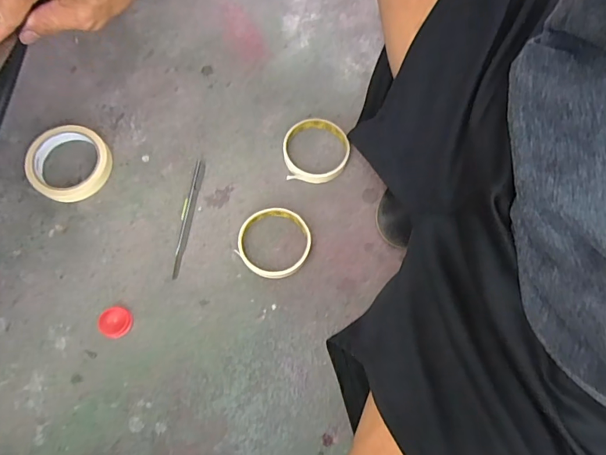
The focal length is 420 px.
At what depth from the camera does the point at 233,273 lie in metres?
0.499

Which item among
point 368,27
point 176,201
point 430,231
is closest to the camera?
point 430,231

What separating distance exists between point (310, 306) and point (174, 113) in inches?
12.29

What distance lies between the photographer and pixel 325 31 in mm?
615

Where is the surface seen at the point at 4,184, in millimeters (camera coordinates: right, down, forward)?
(-378, -54, 527)

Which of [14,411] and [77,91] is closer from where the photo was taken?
[14,411]

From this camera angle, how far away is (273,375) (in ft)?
1.546

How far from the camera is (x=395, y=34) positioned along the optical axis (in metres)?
0.404

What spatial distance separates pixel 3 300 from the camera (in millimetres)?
481

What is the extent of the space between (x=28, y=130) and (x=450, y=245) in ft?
1.787

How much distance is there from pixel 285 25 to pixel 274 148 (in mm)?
202

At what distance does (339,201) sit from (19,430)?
43.6 centimetres

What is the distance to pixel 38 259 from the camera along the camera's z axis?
0.498 metres

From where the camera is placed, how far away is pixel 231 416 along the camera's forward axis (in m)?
0.457

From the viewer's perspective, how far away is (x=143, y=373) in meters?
0.461

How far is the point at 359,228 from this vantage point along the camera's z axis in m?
0.515

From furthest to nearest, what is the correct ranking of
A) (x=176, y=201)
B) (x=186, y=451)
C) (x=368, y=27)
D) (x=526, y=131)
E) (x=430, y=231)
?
(x=368, y=27) → (x=176, y=201) → (x=186, y=451) → (x=430, y=231) → (x=526, y=131)

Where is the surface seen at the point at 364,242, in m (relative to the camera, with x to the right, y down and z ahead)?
(0.076, 0.018, 0.512)

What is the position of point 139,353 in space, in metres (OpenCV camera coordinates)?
(-0.183, 0.141, 0.467)

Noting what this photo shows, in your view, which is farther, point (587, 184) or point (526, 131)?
point (526, 131)

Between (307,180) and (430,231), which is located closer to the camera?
(430,231)

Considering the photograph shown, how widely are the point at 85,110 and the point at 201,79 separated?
160 mm

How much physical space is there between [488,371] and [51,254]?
486 mm
